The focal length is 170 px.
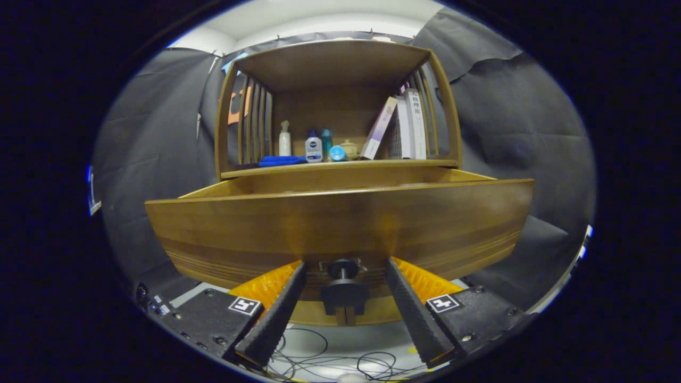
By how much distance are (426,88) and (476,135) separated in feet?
1.761

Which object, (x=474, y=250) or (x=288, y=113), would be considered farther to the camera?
(x=288, y=113)

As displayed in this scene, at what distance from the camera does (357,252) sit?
0.137 metres

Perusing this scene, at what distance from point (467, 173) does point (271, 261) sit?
13.01 inches

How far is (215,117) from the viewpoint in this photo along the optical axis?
78.9 cm

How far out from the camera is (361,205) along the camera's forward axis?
0.403 ft

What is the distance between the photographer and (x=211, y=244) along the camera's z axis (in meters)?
0.131

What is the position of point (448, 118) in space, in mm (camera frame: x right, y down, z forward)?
(236, -199, 300)

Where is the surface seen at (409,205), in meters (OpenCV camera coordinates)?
(0.049, 0.010, 0.125)

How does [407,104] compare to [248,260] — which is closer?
[248,260]

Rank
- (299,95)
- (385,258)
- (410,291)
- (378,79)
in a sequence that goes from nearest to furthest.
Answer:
(410,291), (385,258), (378,79), (299,95)

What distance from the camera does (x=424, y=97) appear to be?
394 mm

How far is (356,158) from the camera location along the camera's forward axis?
0.575 m

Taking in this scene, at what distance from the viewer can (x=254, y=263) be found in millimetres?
138

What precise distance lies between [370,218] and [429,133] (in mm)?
433

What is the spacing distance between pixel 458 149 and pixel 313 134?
1.542ft

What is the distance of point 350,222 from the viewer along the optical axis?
12.7 centimetres
